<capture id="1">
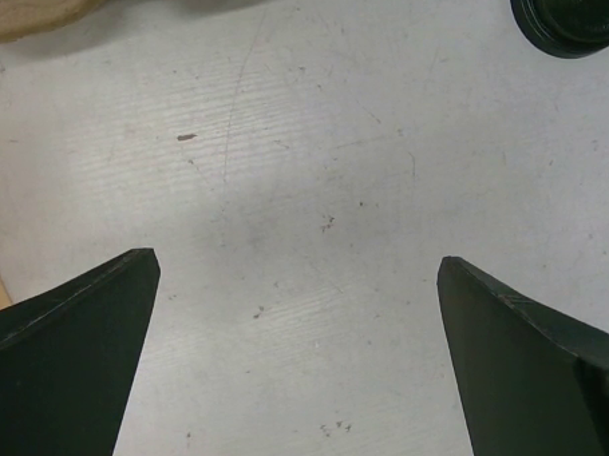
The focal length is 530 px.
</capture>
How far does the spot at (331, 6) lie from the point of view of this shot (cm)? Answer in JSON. {"value_cm": 35.0}
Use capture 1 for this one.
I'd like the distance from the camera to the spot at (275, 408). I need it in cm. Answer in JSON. {"value_cm": 38.2}
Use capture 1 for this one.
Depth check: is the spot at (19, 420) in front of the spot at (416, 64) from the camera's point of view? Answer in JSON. {"value": true}
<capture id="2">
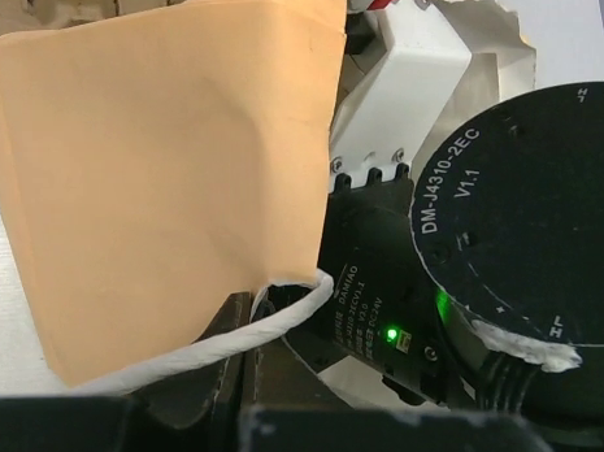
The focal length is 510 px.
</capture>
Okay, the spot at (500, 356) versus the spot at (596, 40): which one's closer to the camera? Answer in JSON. {"value": "spot at (500, 356)"}
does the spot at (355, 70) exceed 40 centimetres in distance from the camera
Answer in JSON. {"value": false}
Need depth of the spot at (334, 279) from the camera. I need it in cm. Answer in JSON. {"value_cm": 18.0}
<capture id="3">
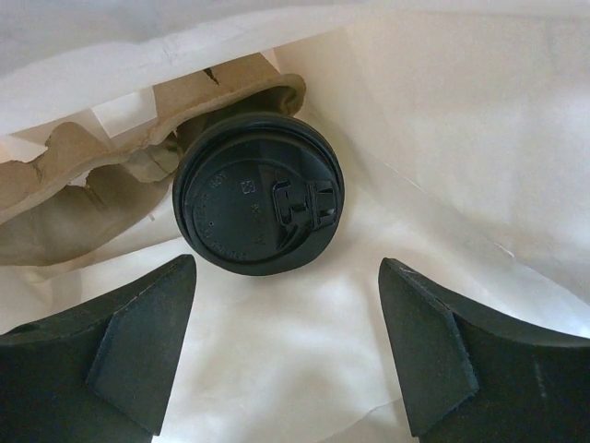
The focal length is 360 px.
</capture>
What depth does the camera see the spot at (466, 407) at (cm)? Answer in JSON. {"value_cm": 7.6}
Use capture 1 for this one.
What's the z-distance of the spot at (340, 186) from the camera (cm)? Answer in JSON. {"value_cm": 36.6}
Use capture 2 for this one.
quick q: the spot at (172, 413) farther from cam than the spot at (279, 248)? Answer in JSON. {"value": false}
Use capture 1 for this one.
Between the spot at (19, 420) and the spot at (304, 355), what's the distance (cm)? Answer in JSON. {"value_cm": 30.3}
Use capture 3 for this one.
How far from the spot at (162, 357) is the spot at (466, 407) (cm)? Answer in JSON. {"value_cm": 8.5}
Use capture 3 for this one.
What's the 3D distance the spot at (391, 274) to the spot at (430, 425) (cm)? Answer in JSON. {"value_cm": 5.0}
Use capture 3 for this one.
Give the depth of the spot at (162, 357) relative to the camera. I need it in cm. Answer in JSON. {"value_cm": 11.2}
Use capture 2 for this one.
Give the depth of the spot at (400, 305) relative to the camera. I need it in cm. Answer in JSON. {"value_cm": 16.5}
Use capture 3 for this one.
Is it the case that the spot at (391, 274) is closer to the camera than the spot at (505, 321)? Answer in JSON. {"value": false}
